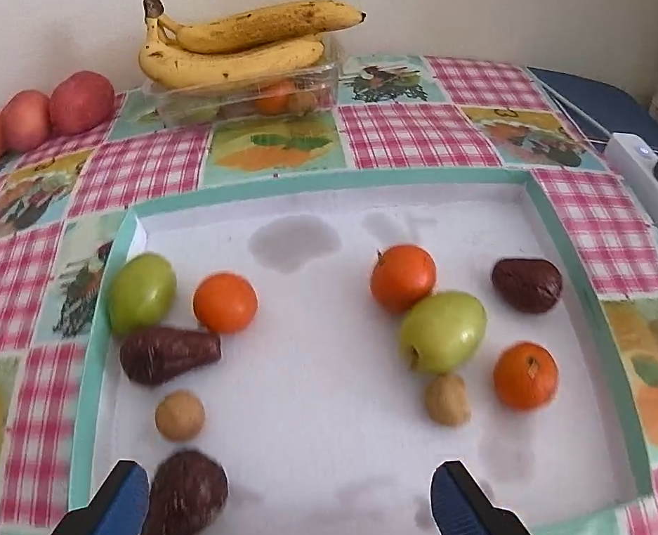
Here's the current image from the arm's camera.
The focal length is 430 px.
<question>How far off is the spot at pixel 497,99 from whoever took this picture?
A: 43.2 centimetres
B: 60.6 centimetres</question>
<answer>A</answer>
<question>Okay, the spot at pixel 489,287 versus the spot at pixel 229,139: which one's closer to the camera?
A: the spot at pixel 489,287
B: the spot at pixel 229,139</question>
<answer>A</answer>
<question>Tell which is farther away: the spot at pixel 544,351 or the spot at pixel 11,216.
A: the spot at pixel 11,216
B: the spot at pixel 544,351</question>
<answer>A</answer>
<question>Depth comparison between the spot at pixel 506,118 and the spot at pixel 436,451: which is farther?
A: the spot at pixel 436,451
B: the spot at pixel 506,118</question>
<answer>B</answer>
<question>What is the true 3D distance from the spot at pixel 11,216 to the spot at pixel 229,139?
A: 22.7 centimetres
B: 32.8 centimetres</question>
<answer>A</answer>
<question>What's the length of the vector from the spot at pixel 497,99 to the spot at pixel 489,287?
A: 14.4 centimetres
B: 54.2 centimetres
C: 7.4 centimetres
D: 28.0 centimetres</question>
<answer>D</answer>
